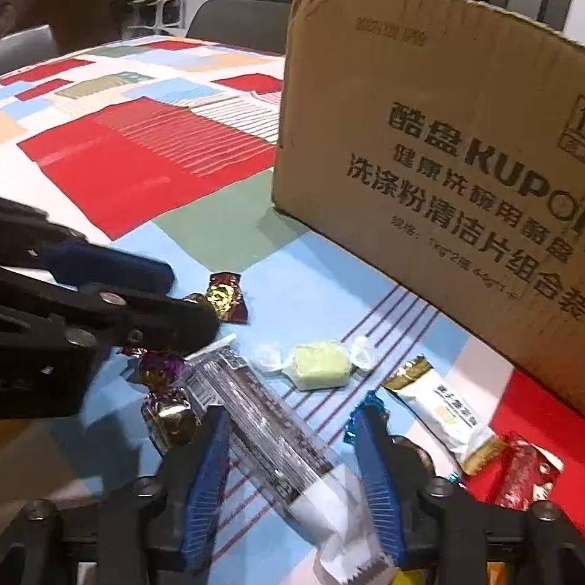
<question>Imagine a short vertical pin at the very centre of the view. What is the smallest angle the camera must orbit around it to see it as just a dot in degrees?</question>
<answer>45°</answer>
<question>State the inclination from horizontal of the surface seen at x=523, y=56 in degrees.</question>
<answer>89°</answer>
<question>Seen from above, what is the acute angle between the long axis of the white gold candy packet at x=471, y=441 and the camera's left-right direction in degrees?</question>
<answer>56°</answer>
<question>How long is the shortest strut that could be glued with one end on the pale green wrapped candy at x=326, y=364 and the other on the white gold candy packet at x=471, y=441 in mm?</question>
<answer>17 mm</answer>
